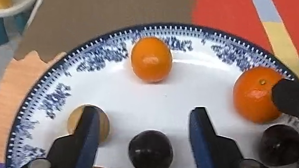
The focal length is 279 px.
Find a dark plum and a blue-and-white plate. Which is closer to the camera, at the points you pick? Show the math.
Dark plum: pixel (150, 152), depth: about 14.9 cm
Blue-and-white plate: pixel (39, 112), depth: about 18.4 cm
Compare the depths: 14.9 < 18.4
Closer: dark plum
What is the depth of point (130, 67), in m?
0.221
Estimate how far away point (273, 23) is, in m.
0.267
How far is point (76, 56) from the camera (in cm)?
22.0
